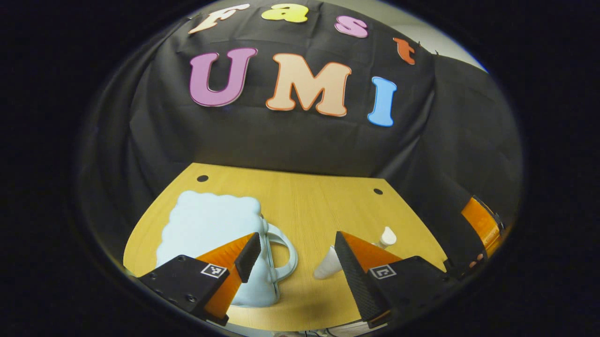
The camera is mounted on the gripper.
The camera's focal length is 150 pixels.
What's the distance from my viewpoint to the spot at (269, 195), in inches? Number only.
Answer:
21.7
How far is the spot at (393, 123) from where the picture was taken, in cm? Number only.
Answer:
62.2
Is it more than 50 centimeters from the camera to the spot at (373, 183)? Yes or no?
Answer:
yes
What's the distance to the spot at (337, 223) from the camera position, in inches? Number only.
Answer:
18.2
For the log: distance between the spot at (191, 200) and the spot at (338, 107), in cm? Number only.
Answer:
61.5
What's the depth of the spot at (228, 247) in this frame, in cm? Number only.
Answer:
10.1
